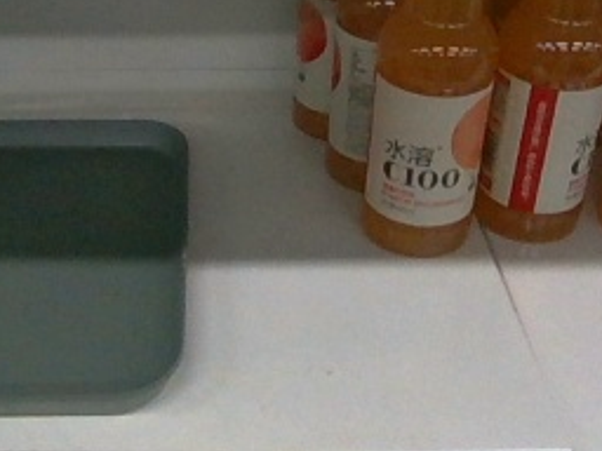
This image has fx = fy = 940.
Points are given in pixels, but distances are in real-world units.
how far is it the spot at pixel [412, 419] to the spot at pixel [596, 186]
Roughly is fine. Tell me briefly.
0.22 m or so.
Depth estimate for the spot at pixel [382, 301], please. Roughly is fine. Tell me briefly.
It's about 0.51 m away.
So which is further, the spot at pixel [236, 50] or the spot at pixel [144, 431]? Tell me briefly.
Farther: the spot at pixel [236, 50]
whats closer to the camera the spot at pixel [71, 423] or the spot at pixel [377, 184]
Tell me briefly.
The spot at pixel [71, 423] is nearer.
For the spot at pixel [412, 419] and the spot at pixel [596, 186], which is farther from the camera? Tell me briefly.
My answer is the spot at pixel [596, 186].
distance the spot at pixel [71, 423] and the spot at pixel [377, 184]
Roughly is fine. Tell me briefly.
0.21 m or so.
